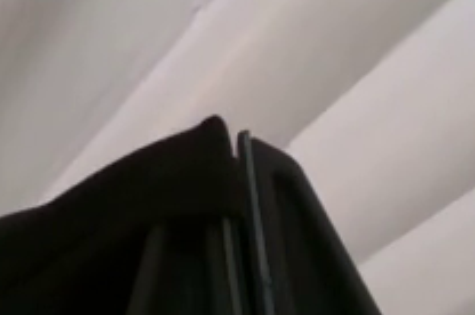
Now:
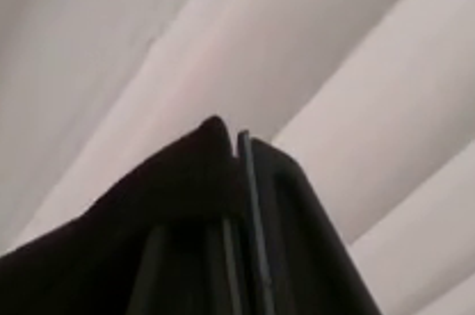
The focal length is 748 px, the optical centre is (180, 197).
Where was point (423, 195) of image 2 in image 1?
[451, 215]
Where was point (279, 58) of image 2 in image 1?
[318, 49]
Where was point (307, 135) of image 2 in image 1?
[335, 132]
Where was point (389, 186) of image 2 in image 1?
[417, 199]
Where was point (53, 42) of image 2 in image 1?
[107, 1]
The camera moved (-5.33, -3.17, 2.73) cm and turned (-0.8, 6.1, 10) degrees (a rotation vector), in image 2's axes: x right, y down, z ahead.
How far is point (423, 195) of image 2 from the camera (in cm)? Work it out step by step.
Match in image 1: (451, 215)
Lens distortion: small
Corrected for the turn = (451, 215) rotated by (0.8, -6.1, -10) degrees = (363, 165)
Shift in x = 363 − 423 = -60 px
Pixels from centre = 363 − 180 = 183 px
Depth = (focal length × move right − pixels from centre × move ahead) ÷ shift = (748 × (-5.33) − 183 × 2.73) ÷ (-60) = (-3986.84 − 499.59) ÷ (-60) = -4486.43 ÷ (-60) = 74.8 cm
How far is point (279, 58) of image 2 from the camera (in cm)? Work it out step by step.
Match in image 1: (318, 49)
Lens distortion: small
Corrected for the turn = (318, 49) rotated by (0.8, -6.1, -10) degrees = (209, 25)
Shift in x = 209 − 279 = -70 px
Pixels from centre = 209 − 180 = 29 px
Depth = (focal length × move right − pixels from centre × move ahead) ÷ shift = (748 × (-5.33) − 29 × 2.73) ÷ (-70) = (-3986.84 − 79.17) ÷ (-70) = -4066.01 ÷ (-70) = 58.1 cm
